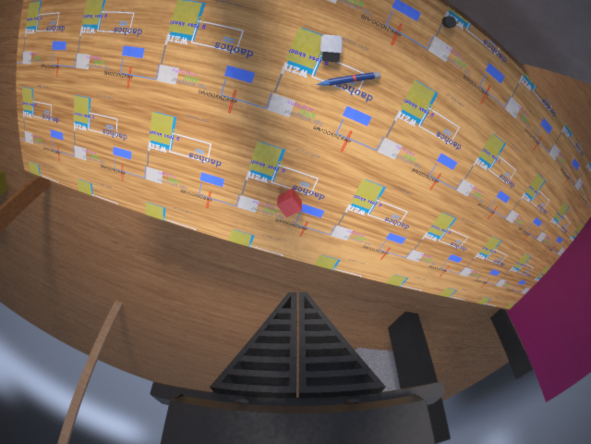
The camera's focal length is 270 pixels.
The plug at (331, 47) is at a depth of 29.4 cm.
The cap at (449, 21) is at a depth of 25.1 cm.
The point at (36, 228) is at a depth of 144.3 cm.
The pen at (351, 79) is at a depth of 32.0 cm.
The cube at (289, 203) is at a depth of 41.8 cm.
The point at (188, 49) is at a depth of 30.0 cm.
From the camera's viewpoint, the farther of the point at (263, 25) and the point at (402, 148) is the point at (402, 148).
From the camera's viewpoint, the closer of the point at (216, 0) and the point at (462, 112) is the point at (216, 0).
